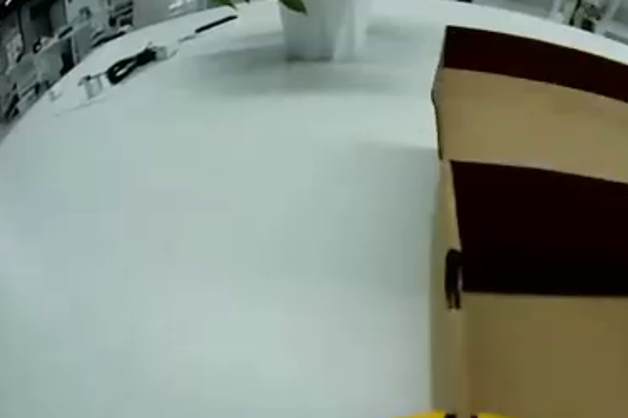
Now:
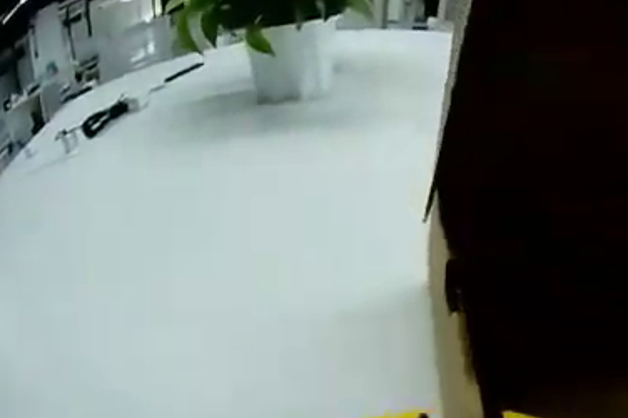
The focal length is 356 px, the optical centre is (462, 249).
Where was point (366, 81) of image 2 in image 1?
[402, 47]
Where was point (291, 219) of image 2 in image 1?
[308, 183]
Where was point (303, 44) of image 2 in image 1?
[337, 4]
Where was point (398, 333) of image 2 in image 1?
[403, 314]
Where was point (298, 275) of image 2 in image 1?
[308, 242]
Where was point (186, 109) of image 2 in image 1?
[215, 61]
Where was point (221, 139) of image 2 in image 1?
[246, 95]
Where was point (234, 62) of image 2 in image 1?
[266, 17]
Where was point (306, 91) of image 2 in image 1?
[338, 51]
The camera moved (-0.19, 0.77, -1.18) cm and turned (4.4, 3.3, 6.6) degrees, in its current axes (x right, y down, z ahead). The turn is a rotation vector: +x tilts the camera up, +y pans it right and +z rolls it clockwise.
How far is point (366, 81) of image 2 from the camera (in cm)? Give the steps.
Same point in image 1: (402, 47)
Lens distortion: too large to triangulate
Depth ≈ 52.9 cm
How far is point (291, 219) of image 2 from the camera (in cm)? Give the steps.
Same point in image 1: (308, 183)
Lens distortion: too large to triangulate
Depth ≈ 28.9 cm
